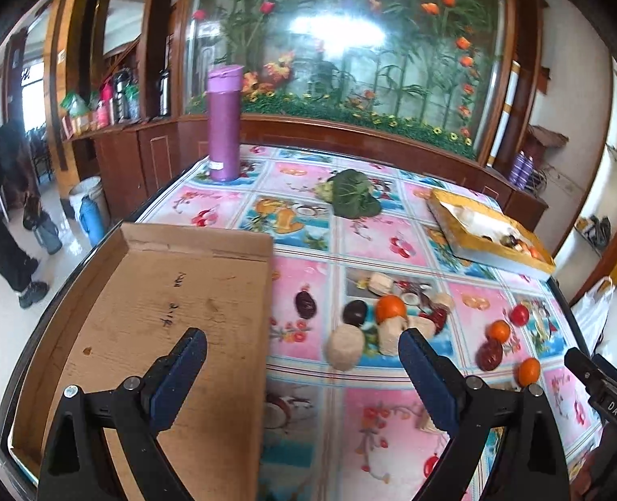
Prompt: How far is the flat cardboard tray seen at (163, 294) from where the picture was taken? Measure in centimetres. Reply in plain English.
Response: Measured from the camera, the flat cardboard tray seen at (163, 294) is 22.3 cm away.

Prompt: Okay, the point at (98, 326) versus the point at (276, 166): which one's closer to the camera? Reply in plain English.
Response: Of the point at (98, 326) and the point at (276, 166), the shallower in depth is the point at (98, 326).

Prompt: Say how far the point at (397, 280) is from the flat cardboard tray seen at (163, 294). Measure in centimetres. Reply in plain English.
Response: The distance from the point at (397, 280) to the flat cardboard tray seen at (163, 294) is 27.1 cm.

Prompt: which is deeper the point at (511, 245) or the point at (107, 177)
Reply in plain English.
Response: Of the point at (511, 245) and the point at (107, 177), the camera is farther from the point at (107, 177).

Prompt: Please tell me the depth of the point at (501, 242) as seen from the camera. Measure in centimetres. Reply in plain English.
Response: Seen from the camera, the point at (501, 242) lies at a depth of 41.7 cm.

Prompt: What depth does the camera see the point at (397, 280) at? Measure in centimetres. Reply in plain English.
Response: Along the camera's viewing axis, the point at (397, 280) is 29.3 cm out.

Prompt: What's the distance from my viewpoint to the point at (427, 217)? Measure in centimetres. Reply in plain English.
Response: The distance between the lens and the point at (427, 217) is 44.5 cm.

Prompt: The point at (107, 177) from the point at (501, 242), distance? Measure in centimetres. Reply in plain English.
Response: From the point at (107, 177) to the point at (501, 242) it is 195.4 cm.

